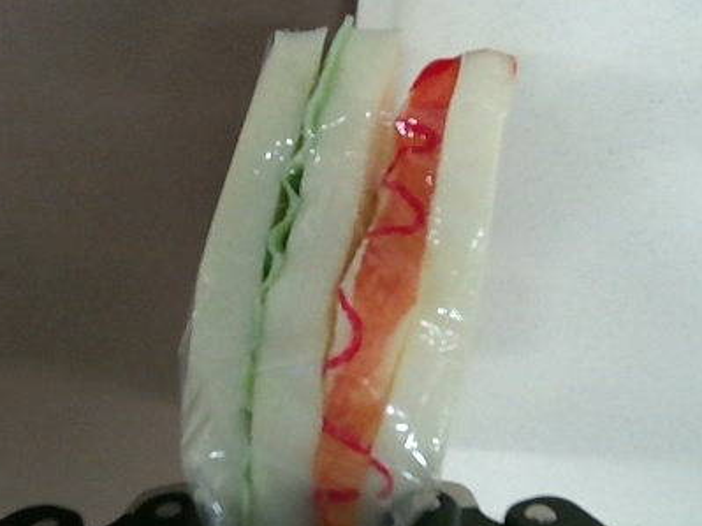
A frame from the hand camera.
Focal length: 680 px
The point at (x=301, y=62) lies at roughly fourteen centimetres from the camera.
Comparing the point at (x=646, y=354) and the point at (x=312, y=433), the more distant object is the point at (x=646, y=354).
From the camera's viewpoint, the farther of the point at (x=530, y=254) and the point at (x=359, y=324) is the point at (x=530, y=254).
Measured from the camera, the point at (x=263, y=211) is thirteen centimetres away.
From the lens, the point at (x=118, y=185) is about twenty-three centimetres away.
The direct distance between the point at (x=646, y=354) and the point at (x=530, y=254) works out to six centimetres.
